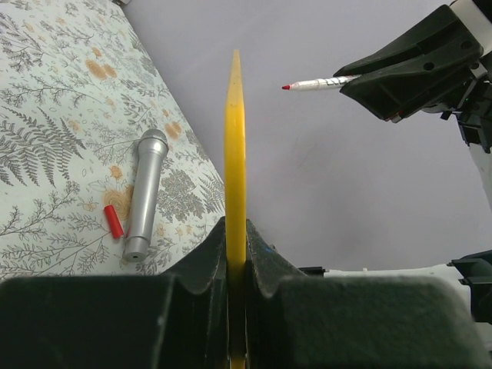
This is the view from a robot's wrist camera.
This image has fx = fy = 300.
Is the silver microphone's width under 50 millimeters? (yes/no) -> Yes.
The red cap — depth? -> 365 millimeters.
